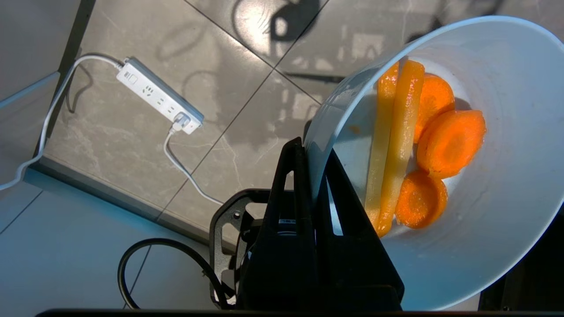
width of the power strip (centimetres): 6
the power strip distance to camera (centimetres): 64
